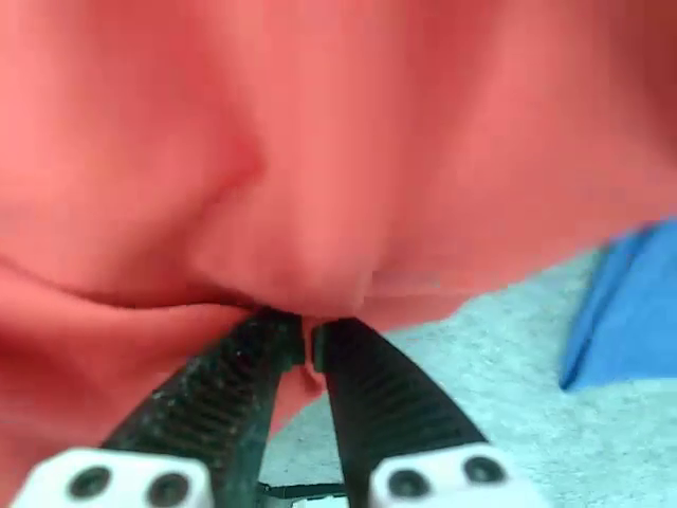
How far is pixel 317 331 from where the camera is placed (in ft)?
0.386

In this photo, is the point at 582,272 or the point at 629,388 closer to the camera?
the point at 582,272

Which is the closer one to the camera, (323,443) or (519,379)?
(519,379)

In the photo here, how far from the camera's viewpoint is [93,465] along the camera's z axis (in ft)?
0.236

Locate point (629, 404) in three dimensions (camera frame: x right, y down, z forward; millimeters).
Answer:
(115, 60, 185)

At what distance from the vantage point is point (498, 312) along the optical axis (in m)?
0.141

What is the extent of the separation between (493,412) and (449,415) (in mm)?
114

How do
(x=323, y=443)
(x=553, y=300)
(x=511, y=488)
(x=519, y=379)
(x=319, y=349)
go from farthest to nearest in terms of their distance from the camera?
(x=323, y=443) > (x=519, y=379) > (x=553, y=300) > (x=319, y=349) > (x=511, y=488)

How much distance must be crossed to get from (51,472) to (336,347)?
58mm

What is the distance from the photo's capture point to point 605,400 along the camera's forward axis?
0.597ft

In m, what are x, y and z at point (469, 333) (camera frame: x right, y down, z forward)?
(0.042, 0.026, 0.148)

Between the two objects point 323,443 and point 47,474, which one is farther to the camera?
point 323,443

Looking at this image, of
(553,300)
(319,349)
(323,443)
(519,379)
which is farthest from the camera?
(323,443)

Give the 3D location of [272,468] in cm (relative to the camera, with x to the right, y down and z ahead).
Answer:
(-2.8, 10.2, 22.3)

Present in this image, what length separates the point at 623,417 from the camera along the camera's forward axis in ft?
0.633

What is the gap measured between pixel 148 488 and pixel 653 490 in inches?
11.67

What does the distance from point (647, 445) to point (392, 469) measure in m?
0.201

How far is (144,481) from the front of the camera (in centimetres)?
7.0

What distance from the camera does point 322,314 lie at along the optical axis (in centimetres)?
12.7

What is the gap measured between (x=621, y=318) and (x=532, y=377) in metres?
0.039

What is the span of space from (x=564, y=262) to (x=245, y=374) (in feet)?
0.282

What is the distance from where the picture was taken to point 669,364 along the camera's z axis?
16.2cm

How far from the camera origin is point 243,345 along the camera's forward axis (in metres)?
0.107
